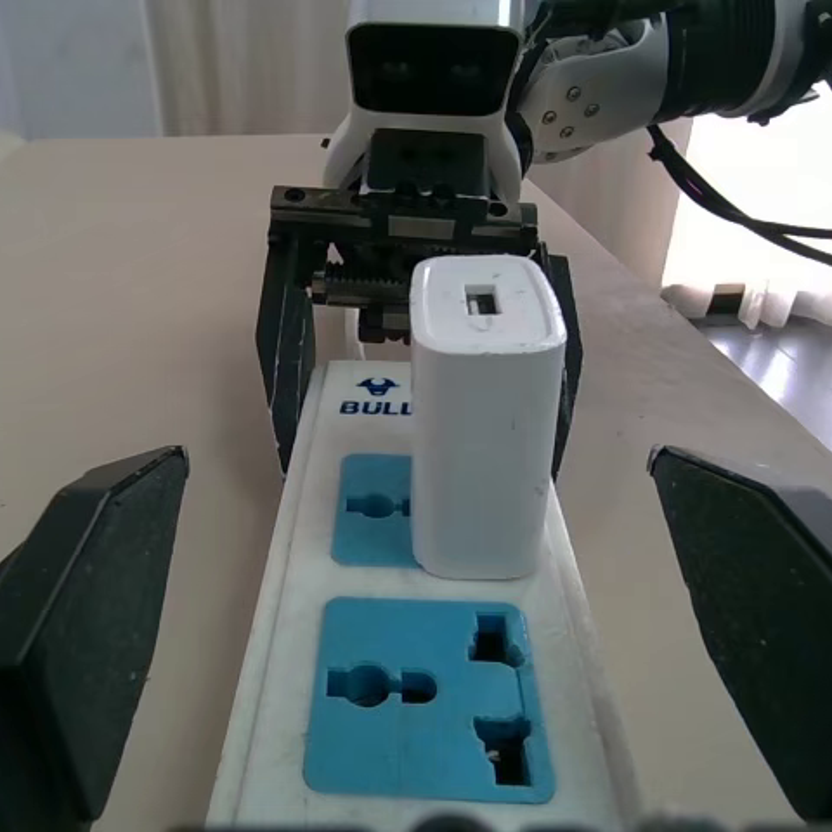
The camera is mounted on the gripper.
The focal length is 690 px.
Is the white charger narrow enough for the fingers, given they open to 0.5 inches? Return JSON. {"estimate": false}
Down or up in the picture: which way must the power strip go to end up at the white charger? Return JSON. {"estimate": "up"}
